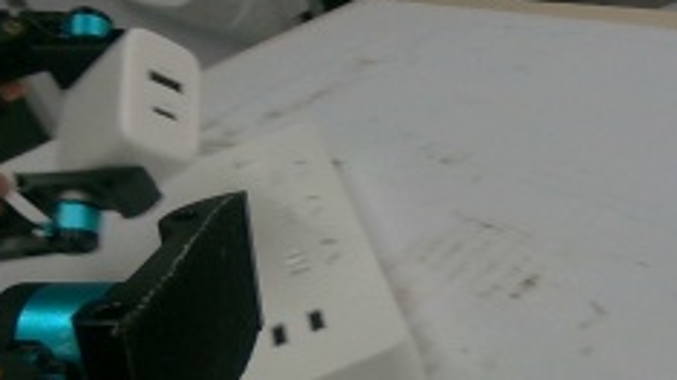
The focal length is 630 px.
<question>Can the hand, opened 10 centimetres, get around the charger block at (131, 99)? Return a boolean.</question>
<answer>True</answer>
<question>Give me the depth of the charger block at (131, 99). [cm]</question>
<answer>Around 20.1 centimetres.</answer>
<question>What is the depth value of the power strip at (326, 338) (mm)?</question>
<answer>Its depth is about 215 millimetres.</answer>
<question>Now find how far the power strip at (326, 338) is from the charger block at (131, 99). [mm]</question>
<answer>It's about 101 millimetres.</answer>
